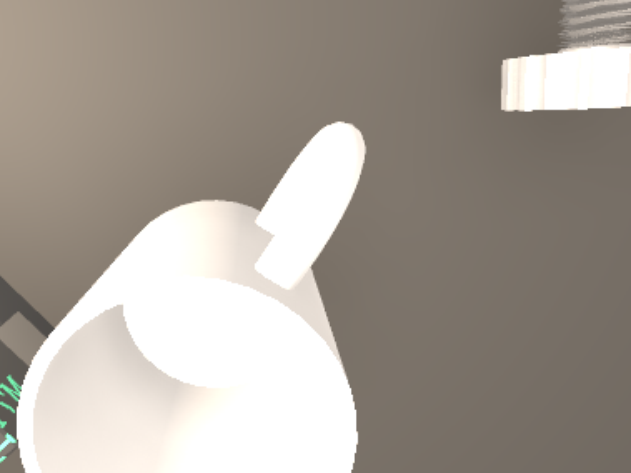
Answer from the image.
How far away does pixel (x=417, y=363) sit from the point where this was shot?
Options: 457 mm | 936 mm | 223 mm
223 mm
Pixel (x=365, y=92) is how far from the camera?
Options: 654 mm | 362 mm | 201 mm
201 mm
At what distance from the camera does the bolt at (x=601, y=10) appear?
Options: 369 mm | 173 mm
173 mm
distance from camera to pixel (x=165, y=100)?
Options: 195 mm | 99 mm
195 mm
